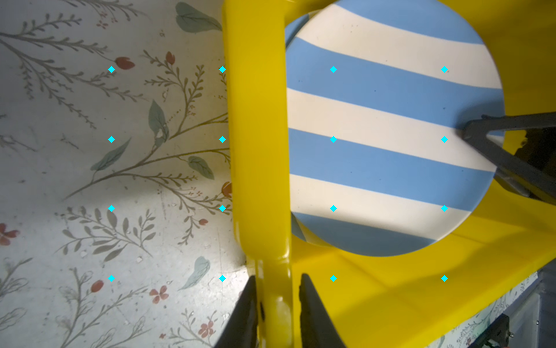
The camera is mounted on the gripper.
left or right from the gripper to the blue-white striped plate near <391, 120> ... right
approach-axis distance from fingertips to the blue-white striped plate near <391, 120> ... 9 cm
